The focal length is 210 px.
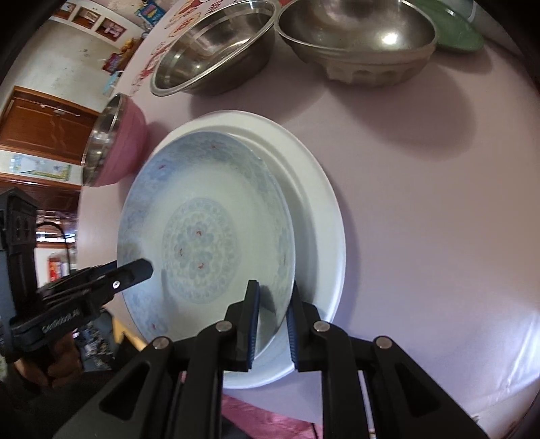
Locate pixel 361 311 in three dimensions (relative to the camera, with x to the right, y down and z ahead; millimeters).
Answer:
(55, 48, 112)

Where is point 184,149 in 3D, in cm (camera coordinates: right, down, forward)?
(-6.8, -6.5, 14.2)

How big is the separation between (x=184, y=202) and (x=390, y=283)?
0.532 ft

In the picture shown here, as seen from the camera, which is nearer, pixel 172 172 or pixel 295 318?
pixel 295 318

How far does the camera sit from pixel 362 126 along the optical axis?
115 millimetres

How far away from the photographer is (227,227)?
0.141m

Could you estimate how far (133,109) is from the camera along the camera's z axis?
0.540ft

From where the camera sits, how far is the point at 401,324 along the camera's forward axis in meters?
0.101

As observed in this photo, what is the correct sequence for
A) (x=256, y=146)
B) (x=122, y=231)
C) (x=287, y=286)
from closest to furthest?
(x=287, y=286) < (x=256, y=146) < (x=122, y=231)

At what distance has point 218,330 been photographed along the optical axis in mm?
72

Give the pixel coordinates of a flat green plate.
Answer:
[455,30]

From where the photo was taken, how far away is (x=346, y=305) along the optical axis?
11.6 cm

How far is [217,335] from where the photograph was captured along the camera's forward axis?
2.74 inches

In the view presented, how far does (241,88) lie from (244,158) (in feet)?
0.299

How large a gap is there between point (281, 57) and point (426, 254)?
0.200 meters

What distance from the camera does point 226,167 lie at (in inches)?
5.45

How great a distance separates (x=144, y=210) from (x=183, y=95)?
14.5cm
